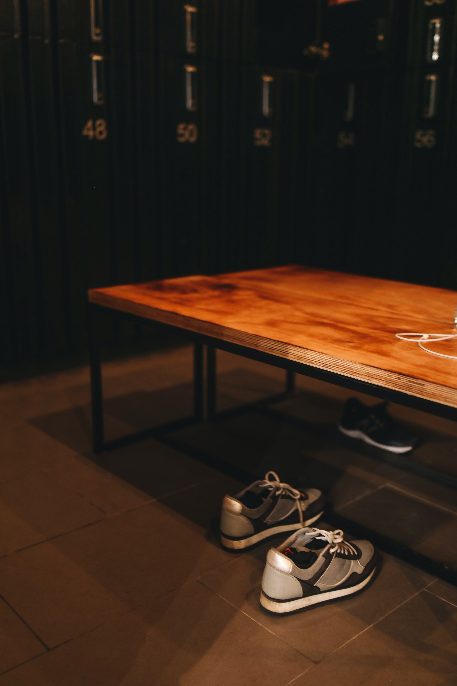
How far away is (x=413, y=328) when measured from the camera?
1.46 meters

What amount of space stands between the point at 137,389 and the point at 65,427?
50 centimetres

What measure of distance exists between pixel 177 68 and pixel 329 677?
292 centimetres

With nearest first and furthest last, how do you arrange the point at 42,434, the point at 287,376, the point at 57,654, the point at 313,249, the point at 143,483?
the point at 57,654, the point at 143,483, the point at 42,434, the point at 287,376, the point at 313,249

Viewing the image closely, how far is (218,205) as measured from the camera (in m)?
3.53

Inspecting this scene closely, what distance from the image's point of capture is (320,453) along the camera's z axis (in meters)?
2.17

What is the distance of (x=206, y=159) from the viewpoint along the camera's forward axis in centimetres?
342

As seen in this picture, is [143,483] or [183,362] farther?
[183,362]

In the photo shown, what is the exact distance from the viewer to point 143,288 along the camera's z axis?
1.97 metres

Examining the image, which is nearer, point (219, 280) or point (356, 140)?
point (219, 280)

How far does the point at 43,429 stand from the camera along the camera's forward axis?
2.34 m

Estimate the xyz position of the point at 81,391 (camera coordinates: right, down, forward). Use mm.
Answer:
(-664, 218, 2777)

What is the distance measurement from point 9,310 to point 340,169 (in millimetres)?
2172

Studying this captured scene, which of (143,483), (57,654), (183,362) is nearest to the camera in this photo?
(57,654)

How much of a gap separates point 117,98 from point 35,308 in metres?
1.11

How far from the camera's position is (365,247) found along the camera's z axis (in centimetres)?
375

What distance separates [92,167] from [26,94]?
43 cm

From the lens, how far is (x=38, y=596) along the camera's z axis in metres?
1.38

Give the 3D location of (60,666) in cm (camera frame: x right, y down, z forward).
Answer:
(-32, 62, 118)

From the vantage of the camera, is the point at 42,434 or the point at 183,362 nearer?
the point at 42,434

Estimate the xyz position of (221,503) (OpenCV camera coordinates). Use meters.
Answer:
(-0.02, 0.47, 1.81)

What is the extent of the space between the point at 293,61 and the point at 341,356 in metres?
3.01

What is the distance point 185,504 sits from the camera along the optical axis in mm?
1798
